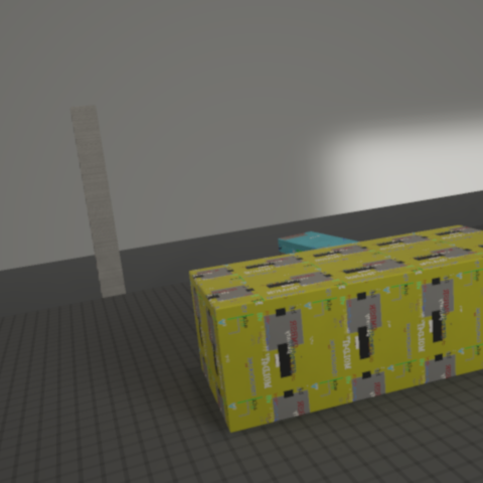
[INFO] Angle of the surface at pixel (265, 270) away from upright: 90°
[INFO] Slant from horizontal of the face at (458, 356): 90°
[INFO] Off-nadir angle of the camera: 78°
